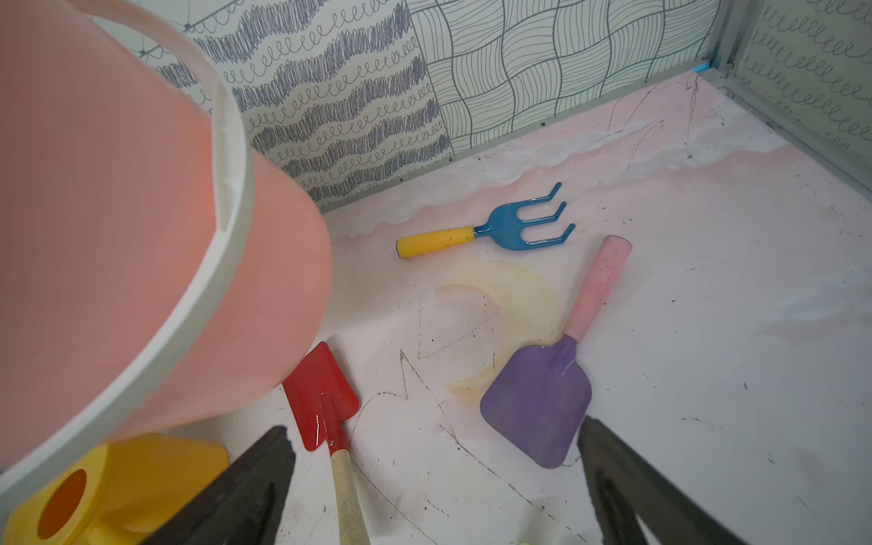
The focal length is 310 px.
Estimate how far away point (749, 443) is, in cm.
21.3
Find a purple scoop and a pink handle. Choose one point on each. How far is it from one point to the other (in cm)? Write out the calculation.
Purple scoop: pixel (537, 398), depth ≈ 26.3 cm
Pink handle: pixel (613, 254), depth ≈ 28.4 cm
Offset in the image plane ≈ 14.0 cm
Depth offset = 28.4 − 26.3 = 2.1 cm
Straight-line distance = √(offset in the image plane² + depth offset²) = √(14.0² + 2.1²) = 14.2 cm
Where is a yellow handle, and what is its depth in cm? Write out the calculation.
Position in the image: (434, 241)
Edge pixels: (396, 250), (473, 231)
Size in pixels = √((473 − 396)² + (250 − 231)²) = 79 px
Actual size ≈ 9.9 cm
Distance = focal length × actual size / size in pixels = 310 × 9.9 / 79 = 38.8 cm
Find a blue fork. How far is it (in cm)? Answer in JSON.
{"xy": [504, 228], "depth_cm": 37.1}
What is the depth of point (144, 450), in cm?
26.8
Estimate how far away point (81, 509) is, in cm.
22.6
